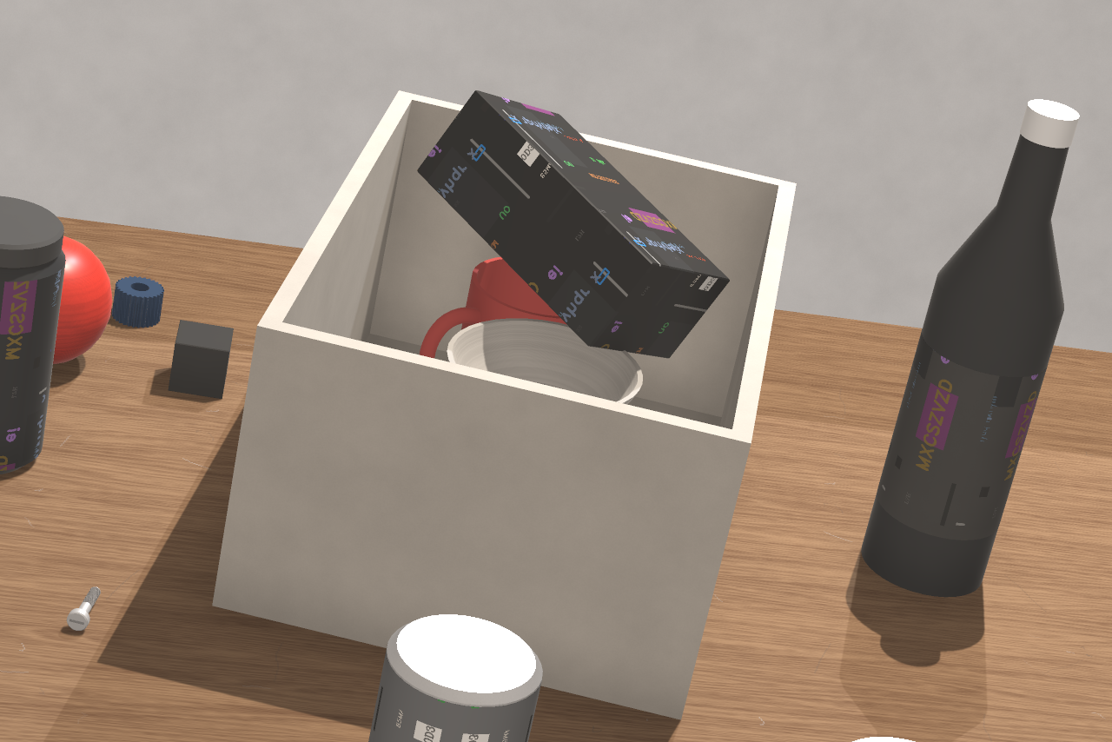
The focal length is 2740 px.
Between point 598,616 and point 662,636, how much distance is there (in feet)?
0.117

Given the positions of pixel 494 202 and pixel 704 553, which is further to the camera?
pixel 494 202

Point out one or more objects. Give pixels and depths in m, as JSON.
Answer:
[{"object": "cube", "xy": [201, 359], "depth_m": 1.680}, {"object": "gear", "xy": [137, 301], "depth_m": 1.750}]

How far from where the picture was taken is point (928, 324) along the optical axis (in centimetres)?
160.0

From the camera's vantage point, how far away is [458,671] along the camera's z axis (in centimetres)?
126.1

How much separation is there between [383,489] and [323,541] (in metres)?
0.047

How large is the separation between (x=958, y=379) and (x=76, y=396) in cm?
52.9

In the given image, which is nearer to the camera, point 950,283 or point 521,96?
point 950,283

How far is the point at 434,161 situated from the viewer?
5.370 ft

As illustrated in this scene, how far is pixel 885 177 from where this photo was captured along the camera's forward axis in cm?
203.2

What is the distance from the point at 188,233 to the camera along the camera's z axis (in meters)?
1.990

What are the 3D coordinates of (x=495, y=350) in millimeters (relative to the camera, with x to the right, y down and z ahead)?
(-36, -12, 1611)

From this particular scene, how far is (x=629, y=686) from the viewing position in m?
1.462

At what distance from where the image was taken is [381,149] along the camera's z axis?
165.2 centimetres

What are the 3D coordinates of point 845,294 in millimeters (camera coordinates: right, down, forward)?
(219, -58, 2073)

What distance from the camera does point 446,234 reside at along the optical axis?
69.77 inches

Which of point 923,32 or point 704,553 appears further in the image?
point 923,32

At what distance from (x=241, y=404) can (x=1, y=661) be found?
0.337 m
